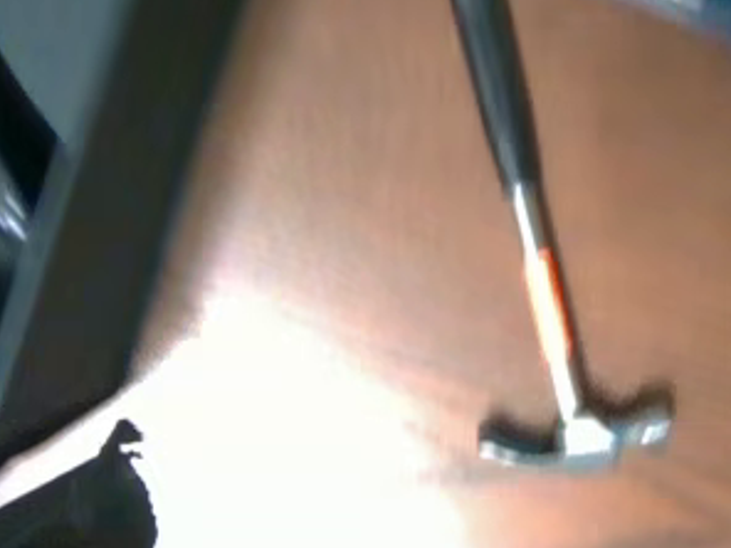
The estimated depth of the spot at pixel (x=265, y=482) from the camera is 30.3 centimeters.
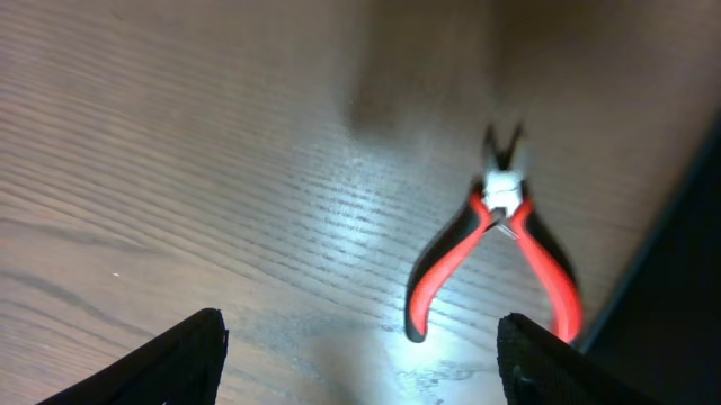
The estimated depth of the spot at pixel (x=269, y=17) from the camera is 15.1 centimeters.
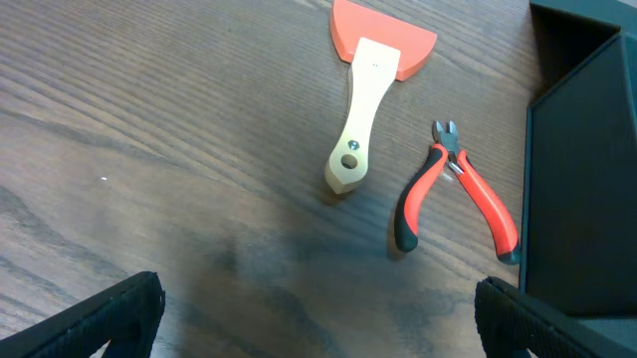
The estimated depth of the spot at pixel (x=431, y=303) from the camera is 18.6 centimeters.
